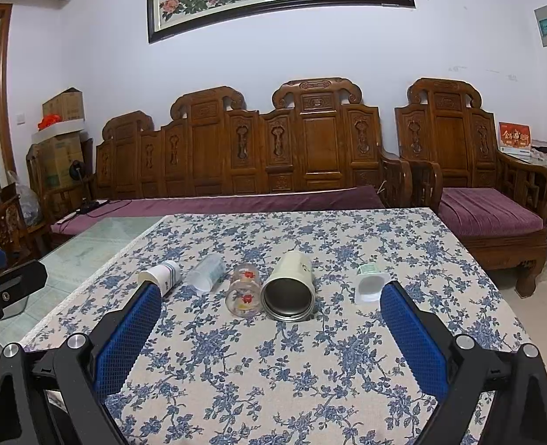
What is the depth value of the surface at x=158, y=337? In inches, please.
16.7
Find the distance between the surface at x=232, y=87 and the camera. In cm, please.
153.5
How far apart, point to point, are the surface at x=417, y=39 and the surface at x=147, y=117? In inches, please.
74.8
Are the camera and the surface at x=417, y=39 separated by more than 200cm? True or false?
False
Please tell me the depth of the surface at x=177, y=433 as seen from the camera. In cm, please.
25.1
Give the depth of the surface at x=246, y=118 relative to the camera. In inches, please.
61.1
